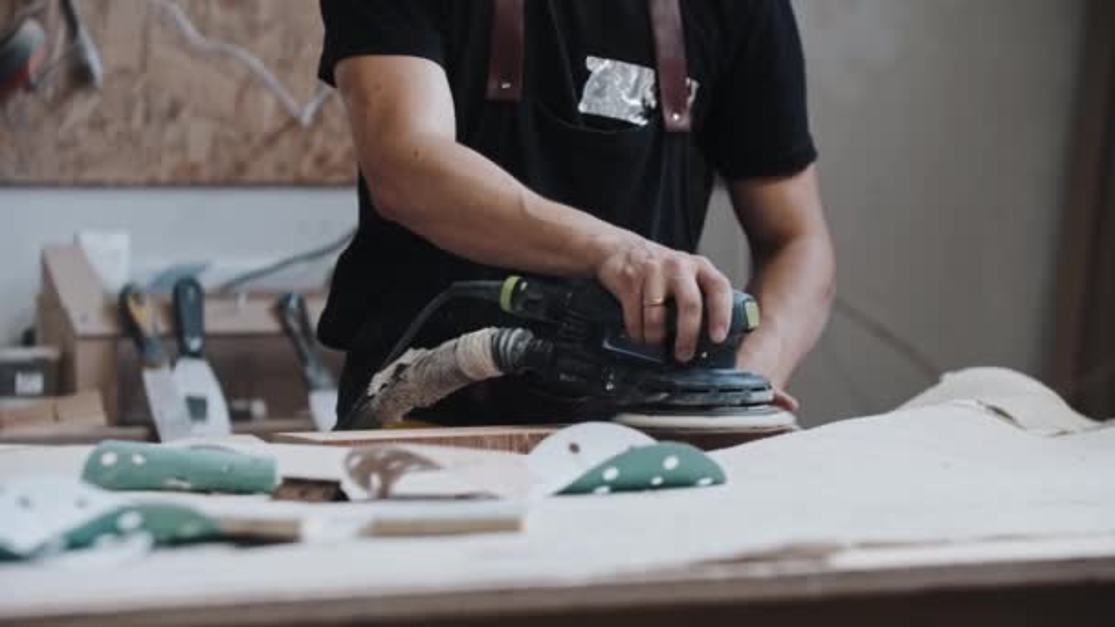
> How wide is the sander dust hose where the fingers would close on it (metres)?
0.04m or so.
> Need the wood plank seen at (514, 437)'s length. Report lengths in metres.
Approximately 0.43m.
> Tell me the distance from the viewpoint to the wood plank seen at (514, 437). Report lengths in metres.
It's 1.86m away.
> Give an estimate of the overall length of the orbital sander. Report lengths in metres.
Somewhere around 0.33m.
